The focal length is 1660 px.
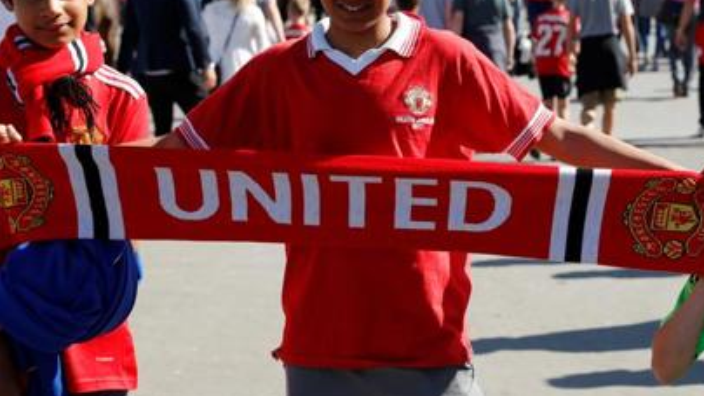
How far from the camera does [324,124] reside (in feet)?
11.4

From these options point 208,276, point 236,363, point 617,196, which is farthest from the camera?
point 208,276

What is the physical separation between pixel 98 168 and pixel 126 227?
5.4 inches

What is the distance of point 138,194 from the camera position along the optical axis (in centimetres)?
352

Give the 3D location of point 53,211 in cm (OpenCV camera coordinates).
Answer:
(-61, 3, 345)

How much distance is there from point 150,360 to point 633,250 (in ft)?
12.8

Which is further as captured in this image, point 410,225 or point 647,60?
point 647,60

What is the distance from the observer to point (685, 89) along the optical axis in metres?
17.9

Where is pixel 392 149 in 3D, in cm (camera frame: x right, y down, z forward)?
(9, -10, 347)

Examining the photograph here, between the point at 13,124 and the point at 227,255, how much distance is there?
5.93m

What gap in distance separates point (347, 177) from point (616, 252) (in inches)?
23.2

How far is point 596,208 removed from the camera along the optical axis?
11.4ft

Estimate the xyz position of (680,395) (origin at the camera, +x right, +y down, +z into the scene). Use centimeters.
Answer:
(128, 77, 647)

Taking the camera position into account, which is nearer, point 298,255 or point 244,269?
point 298,255

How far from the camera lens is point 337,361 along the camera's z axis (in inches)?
136

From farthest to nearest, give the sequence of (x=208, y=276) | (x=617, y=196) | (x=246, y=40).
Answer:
(x=246, y=40) → (x=208, y=276) → (x=617, y=196)

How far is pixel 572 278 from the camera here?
8727 millimetres

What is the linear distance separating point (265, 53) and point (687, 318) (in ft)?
3.49

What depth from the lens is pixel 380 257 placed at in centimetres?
347

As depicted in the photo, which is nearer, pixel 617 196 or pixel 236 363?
pixel 617 196

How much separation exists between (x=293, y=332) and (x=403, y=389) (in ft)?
0.86

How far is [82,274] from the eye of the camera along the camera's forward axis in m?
3.39

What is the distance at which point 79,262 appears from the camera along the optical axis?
3.41m
